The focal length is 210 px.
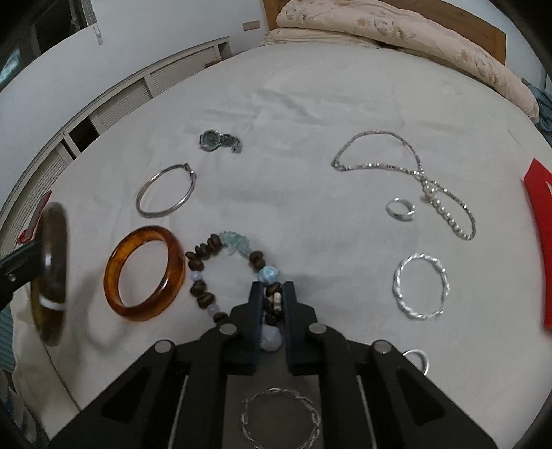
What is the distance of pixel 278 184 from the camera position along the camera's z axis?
0.508ft

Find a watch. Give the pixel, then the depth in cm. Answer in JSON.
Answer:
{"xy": [217, 141], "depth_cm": 20.8}

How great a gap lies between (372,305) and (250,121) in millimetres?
229

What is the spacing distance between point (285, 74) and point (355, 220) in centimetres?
38.8

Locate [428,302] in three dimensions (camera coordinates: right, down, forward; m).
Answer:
(0.085, 0.038, 0.088)

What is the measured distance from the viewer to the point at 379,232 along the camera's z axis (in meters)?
0.118

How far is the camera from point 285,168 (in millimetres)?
164

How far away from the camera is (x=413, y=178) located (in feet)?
0.451

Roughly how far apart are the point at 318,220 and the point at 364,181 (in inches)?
1.97

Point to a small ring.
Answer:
(417, 359)

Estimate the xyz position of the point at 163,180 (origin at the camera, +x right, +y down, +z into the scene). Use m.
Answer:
(-0.111, -0.053, 0.190)

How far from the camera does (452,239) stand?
0.339 ft

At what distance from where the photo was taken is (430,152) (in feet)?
0.501

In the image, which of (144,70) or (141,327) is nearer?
(141,327)

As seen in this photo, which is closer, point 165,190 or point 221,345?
point 221,345

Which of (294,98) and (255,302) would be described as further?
(294,98)

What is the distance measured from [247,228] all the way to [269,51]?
3.229 ft

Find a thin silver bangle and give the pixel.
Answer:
[166,197]

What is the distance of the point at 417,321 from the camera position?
0.277 ft

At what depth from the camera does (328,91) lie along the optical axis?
25.7cm

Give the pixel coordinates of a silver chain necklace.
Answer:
[407, 169]

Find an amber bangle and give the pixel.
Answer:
(145, 273)
